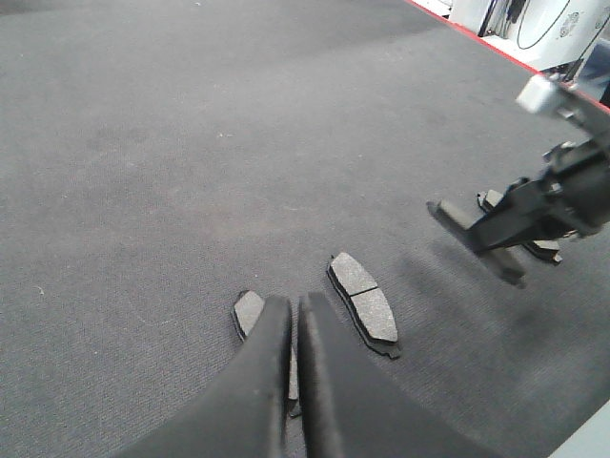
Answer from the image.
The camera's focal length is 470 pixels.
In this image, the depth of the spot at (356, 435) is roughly 6.2 cm.
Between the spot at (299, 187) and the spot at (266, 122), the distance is 13.2 cm.
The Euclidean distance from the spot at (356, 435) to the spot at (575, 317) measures 48.1 cm.
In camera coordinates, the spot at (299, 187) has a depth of 53.8 cm.
